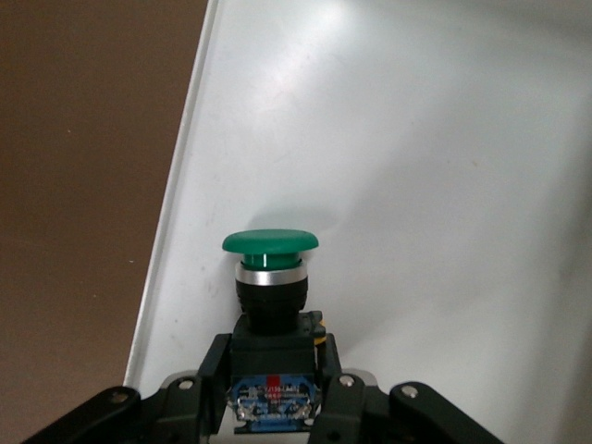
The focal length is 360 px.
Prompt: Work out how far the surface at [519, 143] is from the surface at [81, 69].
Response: 21.6 cm

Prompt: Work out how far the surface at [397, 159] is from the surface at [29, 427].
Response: 23.2 cm

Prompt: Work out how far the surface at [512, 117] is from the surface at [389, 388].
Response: 14.6 cm

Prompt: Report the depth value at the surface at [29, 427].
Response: 18.5 cm

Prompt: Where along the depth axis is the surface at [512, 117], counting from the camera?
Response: 17.2 cm

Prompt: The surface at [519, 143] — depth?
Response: 17.3 cm

